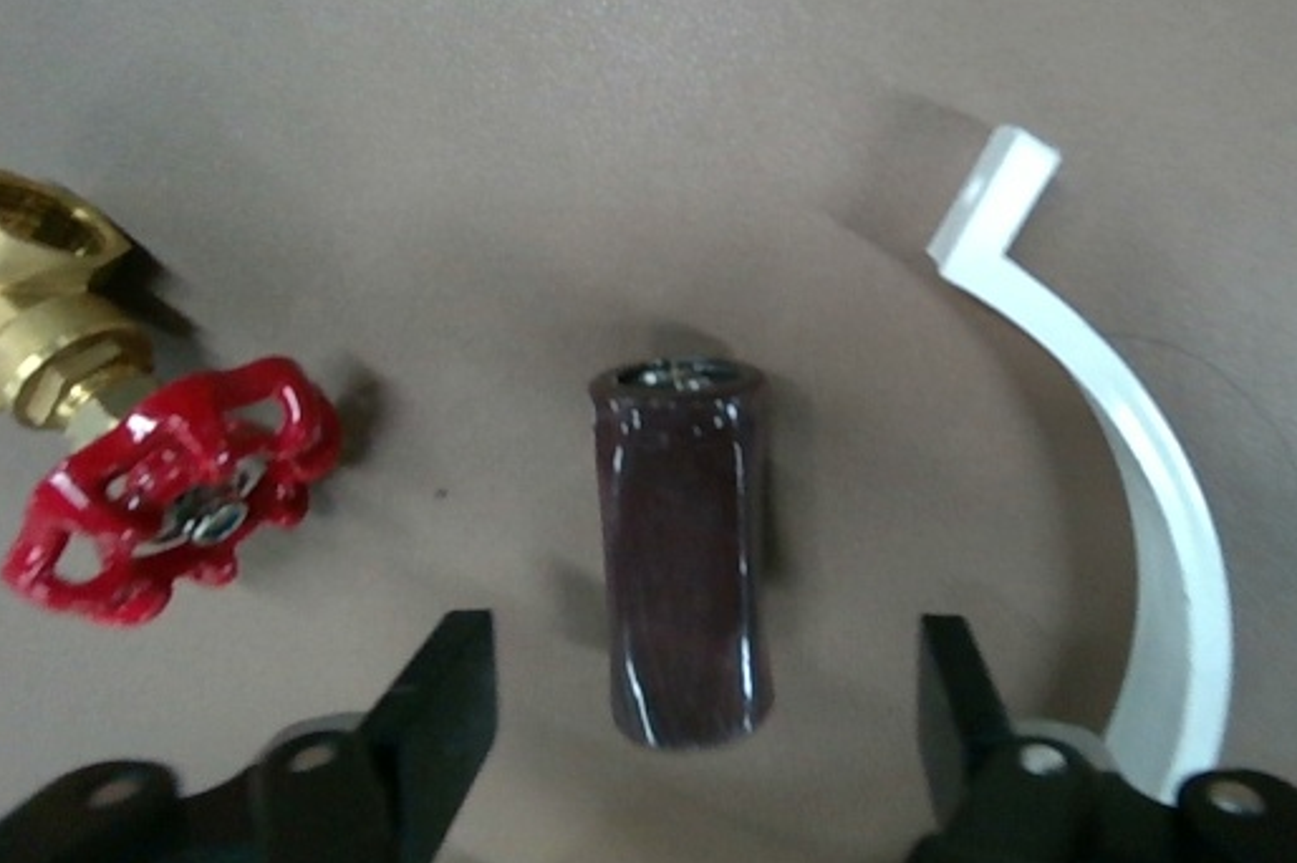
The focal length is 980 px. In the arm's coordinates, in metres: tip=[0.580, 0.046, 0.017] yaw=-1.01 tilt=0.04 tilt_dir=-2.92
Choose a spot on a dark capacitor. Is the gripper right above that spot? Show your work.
Dark capacitor: at (682, 548)
Going straight down, the gripper lands at: (703, 688)
Offset right in the picture: about -0.002 m
Offset up in the picture: about 0.026 m
Picture right, in the arm's axes = (cos(yaw), sin(yaw)) = (cos(-1.01), sin(-1.01)) = (0.532, -0.847)
Picture up, in the arm's axes = (-sin(yaw), cos(yaw)) = (0.847, 0.532)
Move = offset right * picture right + offset up * picture up = -0.002 * (0.532, -0.847) + 0.026 * (0.847, 0.532) = (0.021, 0.016) m
New position = tip + move = (0.580, 0.046) + (0.021, 0.016) = (0.601, 0.062) m
Length of the move = sqrt(0.021^2 + 0.016^2) = 0.026 m
Lined up (within 0.02 m)? 0.026 >= 0.02, so no
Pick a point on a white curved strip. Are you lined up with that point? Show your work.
White curved strip: at (1136, 460)
Going straight down, the gripper lands at: (703, 688)
Offset right in the picture: about 0.073 m
Offset up in the picture: about 0.038 m
Picture right, in the arm's axes = (cos(yaw), sin(yaw)) = (cos(-1.01), sin(-1.01)) = (0.532, -0.847)
Picture up, in the arm's axes = (-sin(yaw), cos(yaw)) = (0.847, 0.532)
Move = offset right * picture right + offset up * picture up = 0.073 * (0.532, -0.847) + 0.038 * (0.847, 0.532) = (0.071, -0.042) m
New position = tip + move = (0.580, 0.046) + (0.071, -0.042) = (0.651, 0.004) m
Length of the move = sqrt(0.071^2 + (-0.042)^2) = 0.082 m
Lined up (within 0.02 m)? 0.082 >= 0.02, so no
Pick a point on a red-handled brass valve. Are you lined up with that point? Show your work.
Red-handled brass valve: at (165, 498)
Going straight down, the gripper lands at: (703, 688)
Offset right in the picture: about -0.077 m
Offset up in the picture: about 0.040 m
Picture right, in the arm's axes = (cos(yaw), sin(yaw)) = (cos(-1.01), sin(-1.01)) = (0.532, -0.847)
Picture up, in the arm's axes = (-sin(yaw), cos(yaw)) = (0.847, 0.532)
Move = offset right * picture right + offset up * picture up = -0.077 * (0.532, -0.847) + 0.040 * (0.847, 0.532) = (-0.007, 0.086) m
New position = tip + move = (0.580, 0.046) + (-0.007, 0.086) = (0.573, 0.132) m
Length of the move = sqrt((-0.007)^2 + 0.086^2) = 0.086 m
Lined up (within 0.02 m)? 0.086 >= 0.02, so no
